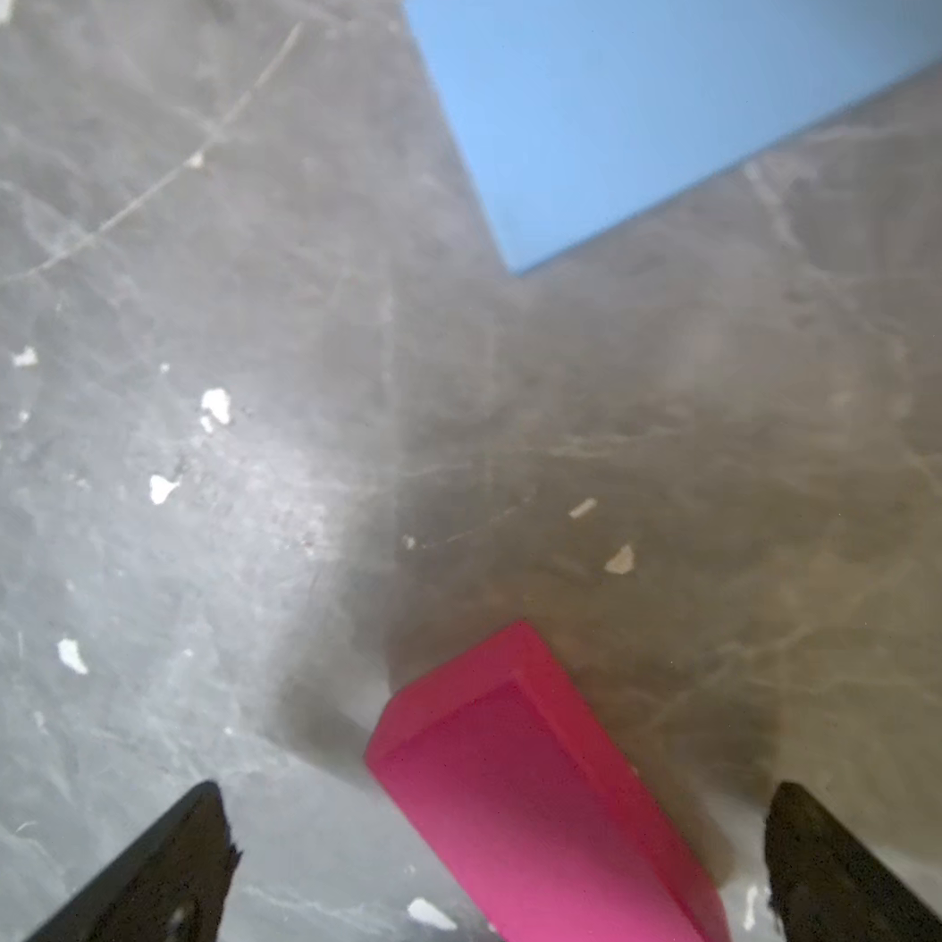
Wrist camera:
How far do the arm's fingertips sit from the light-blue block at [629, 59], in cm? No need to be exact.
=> 10
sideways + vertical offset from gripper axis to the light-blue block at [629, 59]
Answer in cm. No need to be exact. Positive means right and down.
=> [2, -10]
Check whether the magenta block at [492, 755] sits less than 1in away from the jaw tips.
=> Yes.
